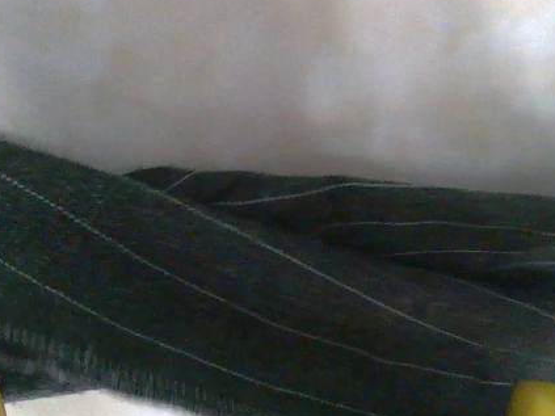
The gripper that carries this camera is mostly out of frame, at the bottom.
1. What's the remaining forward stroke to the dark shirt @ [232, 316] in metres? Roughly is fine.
0.01 m
